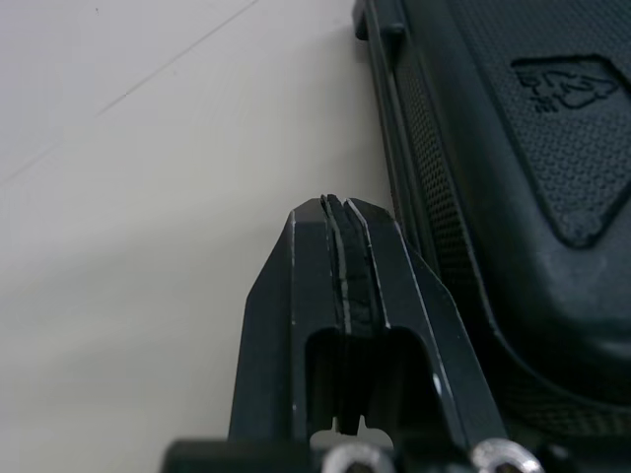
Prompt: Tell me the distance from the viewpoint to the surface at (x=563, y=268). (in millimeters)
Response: 61 millimeters

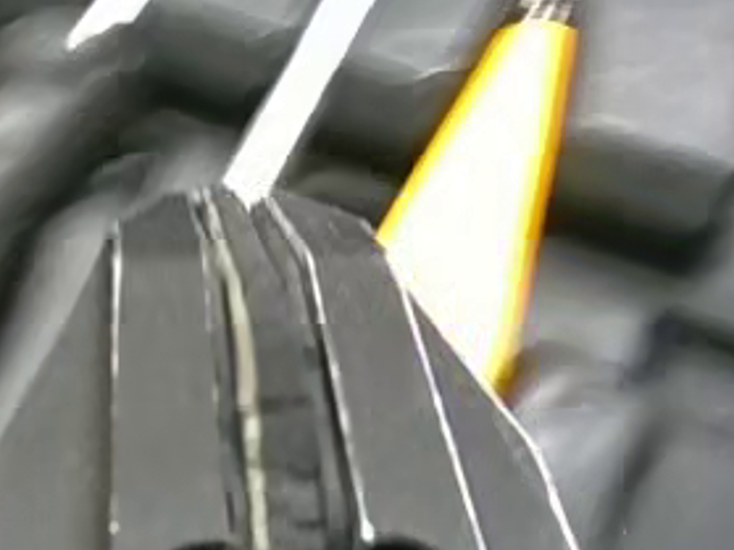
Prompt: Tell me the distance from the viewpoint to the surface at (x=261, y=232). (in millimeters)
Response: 78 millimeters

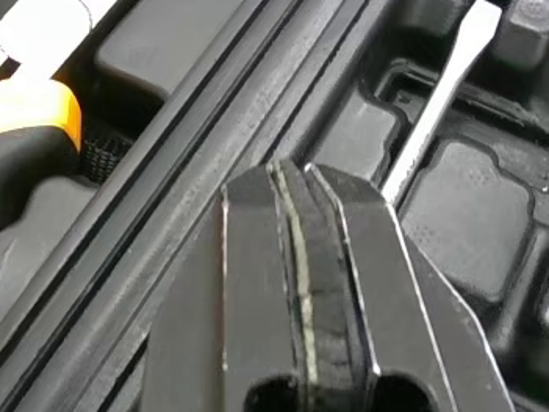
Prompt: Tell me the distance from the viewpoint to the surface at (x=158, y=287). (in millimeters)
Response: 94 millimeters

